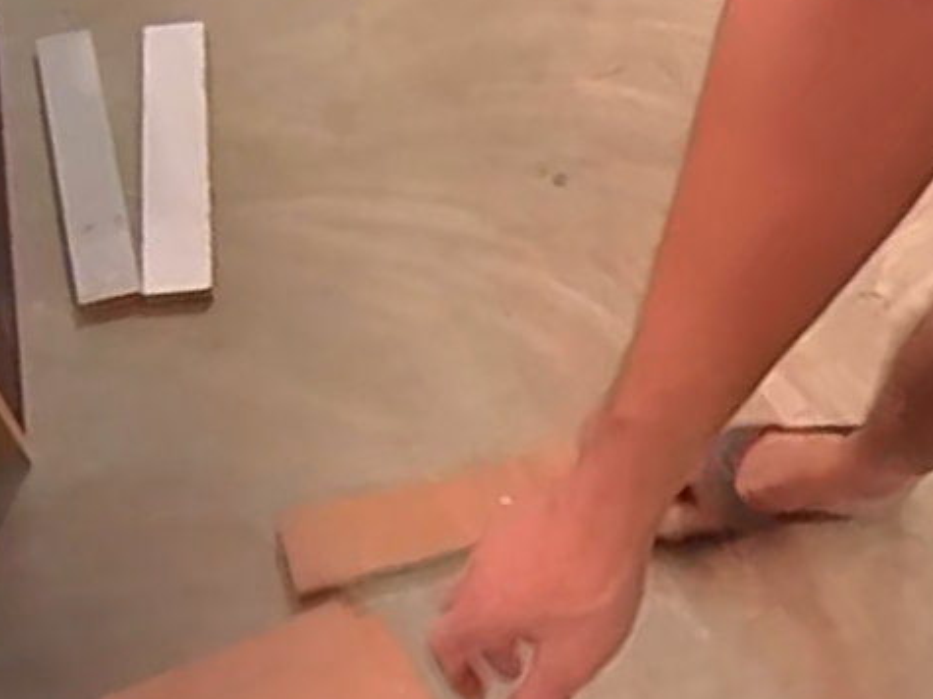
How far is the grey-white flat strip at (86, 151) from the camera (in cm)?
137.0
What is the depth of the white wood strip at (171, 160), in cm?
136.8
